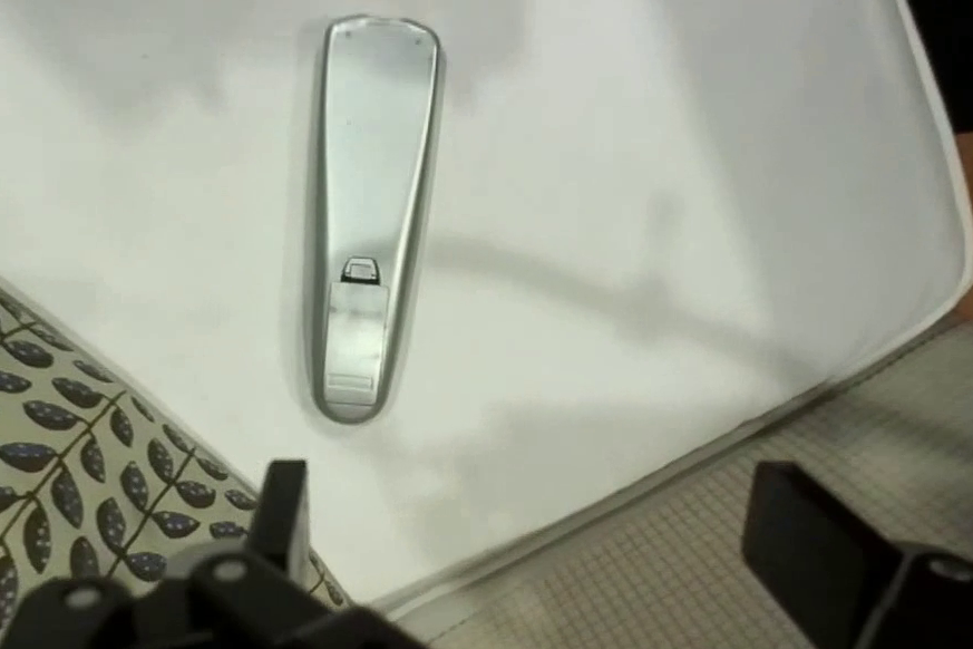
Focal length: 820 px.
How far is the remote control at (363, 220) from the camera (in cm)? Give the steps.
Real size ≈ 4.6 cm
Endpoints: (311, 217), (421, 224)
Apparent size = sqrt((421 - 311)^2 + (224 - 217)^2) = 110 px
Depth = focal length * real size / apparent size = 820 * 4.6 / 110 = 34.3 cm
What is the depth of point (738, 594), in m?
0.346
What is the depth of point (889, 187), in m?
0.362
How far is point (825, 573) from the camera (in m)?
0.132
